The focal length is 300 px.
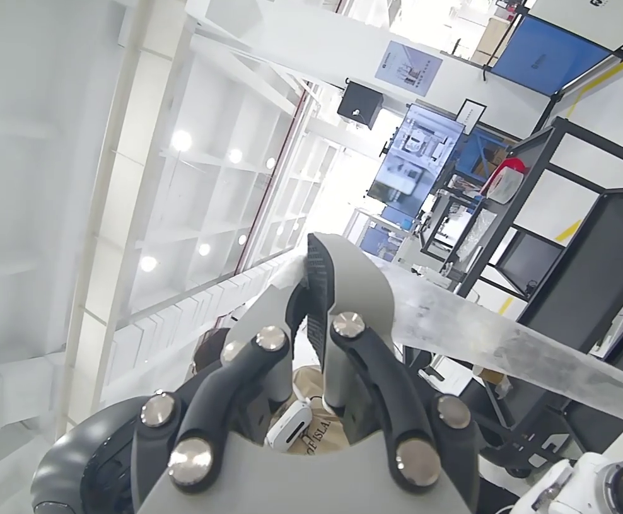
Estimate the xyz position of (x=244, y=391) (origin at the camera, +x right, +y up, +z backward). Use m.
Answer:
(-0.016, -0.033, -0.075)

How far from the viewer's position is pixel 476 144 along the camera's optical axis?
342.4 centimetres

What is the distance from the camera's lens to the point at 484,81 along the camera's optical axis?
3287mm

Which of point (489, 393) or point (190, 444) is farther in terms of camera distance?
point (489, 393)

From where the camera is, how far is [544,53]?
2.75 m

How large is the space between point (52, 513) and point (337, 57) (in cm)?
373.0

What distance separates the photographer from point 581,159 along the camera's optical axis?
2330mm

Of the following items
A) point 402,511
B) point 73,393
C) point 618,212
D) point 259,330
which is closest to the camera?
point 402,511

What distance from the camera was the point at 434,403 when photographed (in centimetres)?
7.2

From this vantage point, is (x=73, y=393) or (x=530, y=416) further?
(x=73, y=393)

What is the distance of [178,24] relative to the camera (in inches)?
92.86

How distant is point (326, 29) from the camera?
119.89 inches

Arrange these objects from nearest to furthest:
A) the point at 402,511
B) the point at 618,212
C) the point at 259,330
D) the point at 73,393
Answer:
1. the point at 402,511
2. the point at 259,330
3. the point at 618,212
4. the point at 73,393

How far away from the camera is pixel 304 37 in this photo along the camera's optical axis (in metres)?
3.09

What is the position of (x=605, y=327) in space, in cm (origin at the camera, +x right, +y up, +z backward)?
(72.9, -18.1, -70.8)

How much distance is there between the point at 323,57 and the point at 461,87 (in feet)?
5.50

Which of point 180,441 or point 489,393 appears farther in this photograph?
point 489,393

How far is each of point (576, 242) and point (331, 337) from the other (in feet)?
3.99

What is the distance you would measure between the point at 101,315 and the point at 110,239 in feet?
2.39

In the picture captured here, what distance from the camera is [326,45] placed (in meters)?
3.08

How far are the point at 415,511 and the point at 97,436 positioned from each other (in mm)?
360

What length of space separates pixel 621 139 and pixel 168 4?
12.094ft

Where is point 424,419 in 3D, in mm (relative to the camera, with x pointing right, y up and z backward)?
(24, -35, -66)
